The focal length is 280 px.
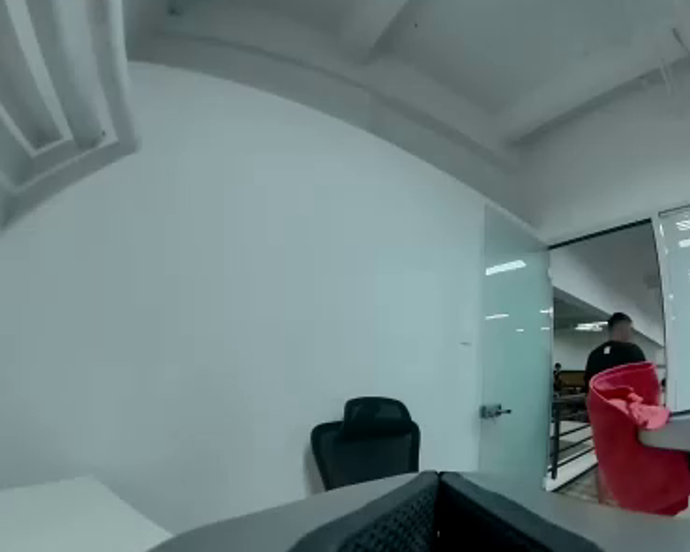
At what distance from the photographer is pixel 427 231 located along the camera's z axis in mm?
1660

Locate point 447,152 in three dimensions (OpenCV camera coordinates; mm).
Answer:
(710, -950, 1986)

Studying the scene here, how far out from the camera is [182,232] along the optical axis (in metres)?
1.18

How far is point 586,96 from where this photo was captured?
1.67m

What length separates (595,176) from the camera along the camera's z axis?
1.74 meters

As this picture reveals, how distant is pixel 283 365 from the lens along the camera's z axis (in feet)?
3.88

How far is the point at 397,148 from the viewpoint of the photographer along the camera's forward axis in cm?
173.1

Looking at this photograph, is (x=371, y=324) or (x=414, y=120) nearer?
(x=371, y=324)

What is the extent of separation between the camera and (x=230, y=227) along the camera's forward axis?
1.25 meters

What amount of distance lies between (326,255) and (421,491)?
4.332 feet

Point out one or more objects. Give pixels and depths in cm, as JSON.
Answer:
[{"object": "chair", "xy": [363, 440], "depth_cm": 109.8}]

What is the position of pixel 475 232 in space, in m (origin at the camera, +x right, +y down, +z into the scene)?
(0.885, -0.329, 1.834)

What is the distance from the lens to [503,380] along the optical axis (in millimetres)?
1545

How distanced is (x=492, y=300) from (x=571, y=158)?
5.440 ft

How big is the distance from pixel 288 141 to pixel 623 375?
159.9 cm

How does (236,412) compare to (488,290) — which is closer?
(236,412)

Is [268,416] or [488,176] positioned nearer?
[268,416]

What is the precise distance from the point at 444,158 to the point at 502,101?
107.5cm
